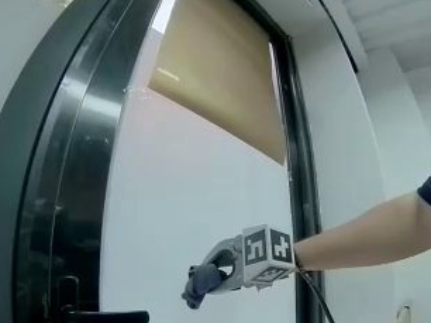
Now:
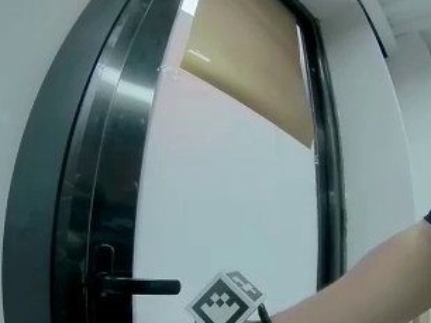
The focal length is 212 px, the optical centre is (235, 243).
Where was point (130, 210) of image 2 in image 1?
[97, 235]
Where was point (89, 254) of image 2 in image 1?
[51, 288]
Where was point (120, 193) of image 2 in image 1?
[83, 221]
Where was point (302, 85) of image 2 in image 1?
[274, 102]
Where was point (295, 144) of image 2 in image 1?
[267, 161]
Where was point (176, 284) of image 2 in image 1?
[145, 314]
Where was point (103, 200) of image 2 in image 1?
[65, 228]
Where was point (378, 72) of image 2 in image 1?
[349, 87]
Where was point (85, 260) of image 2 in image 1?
[47, 294]
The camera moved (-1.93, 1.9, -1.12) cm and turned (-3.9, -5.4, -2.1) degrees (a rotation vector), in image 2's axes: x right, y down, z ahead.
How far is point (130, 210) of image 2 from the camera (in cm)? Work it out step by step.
In image 1: (97, 235)
Lens distortion: too large to triangulate
Depth ≈ 33.8 cm
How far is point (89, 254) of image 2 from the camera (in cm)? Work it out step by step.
In image 1: (51, 288)
Lens distortion: too large to triangulate
Depth ≈ 28.0 cm
